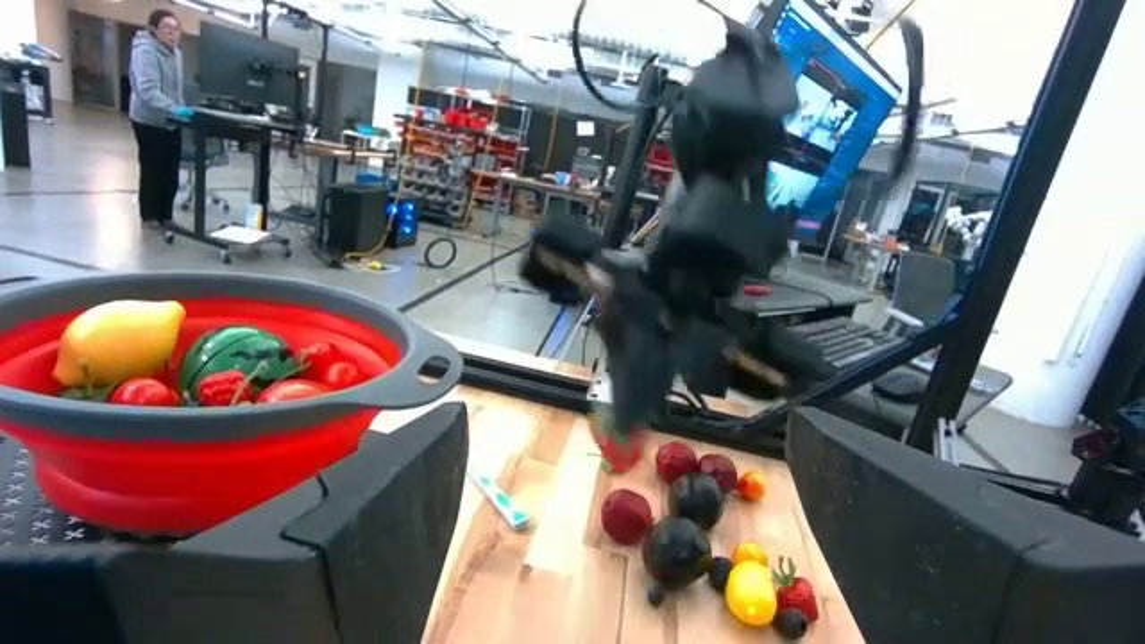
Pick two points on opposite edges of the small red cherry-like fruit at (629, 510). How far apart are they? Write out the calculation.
True span ≈ 4.4 cm
Opposite edges: (610, 534), (641, 497)
Apparent span = √((641 − 610)² + (534 − 497)²) = 48 px
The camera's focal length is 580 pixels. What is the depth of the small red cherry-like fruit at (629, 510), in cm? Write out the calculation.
Distance = focal length × true span ÷ apparent span = 580 × 4.4 ÷ 48 = 53.2 cm
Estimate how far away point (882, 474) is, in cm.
7.8
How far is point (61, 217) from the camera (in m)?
3.31
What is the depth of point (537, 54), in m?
4.47
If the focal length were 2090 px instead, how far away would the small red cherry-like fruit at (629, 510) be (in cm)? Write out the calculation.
Distance = focal length × true span ÷ apparent span = 2090 × 4.4 ÷ 48 = 191.6 cm
